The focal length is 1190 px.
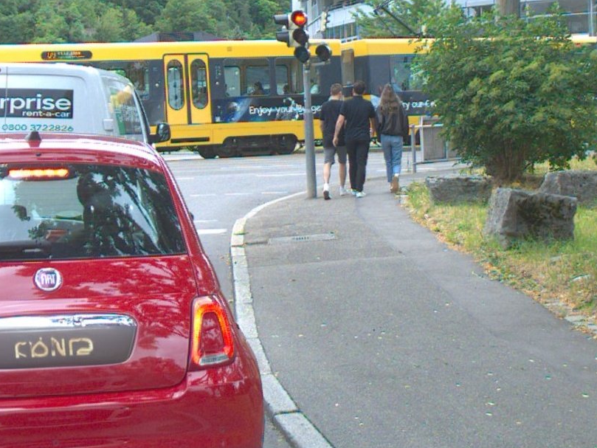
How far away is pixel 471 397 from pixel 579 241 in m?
4.96

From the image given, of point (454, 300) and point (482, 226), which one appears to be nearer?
point (454, 300)

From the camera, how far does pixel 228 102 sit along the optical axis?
35.9 m

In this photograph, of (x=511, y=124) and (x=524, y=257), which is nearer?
(x=524, y=257)

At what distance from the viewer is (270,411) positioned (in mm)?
4292

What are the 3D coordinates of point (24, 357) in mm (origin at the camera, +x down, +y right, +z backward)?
(427, -915, -3972)

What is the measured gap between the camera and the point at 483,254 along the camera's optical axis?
11347 millimetres

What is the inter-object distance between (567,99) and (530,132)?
711 mm

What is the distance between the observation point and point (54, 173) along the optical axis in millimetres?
4428

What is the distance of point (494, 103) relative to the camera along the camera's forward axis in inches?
704

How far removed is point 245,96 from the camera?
118 ft

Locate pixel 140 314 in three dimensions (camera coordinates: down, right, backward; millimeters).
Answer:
(294, -544, -4097)

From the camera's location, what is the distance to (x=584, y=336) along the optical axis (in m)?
7.96

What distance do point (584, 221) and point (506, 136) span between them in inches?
191

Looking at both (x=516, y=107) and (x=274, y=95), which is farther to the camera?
(x=274, y=95)

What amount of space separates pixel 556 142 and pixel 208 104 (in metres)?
18.1

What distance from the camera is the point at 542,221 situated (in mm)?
11326

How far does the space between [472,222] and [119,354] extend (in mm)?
9735

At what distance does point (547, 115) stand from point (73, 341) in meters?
14.5

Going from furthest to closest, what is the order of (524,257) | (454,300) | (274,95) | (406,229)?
(274,95), (406,229), (524,257), (454,300)

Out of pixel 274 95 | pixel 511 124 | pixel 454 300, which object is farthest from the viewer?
pixel 274 95

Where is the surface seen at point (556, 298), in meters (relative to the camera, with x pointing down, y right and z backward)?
(0.53, 1.94, -9.21)

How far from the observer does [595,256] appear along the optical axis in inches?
403
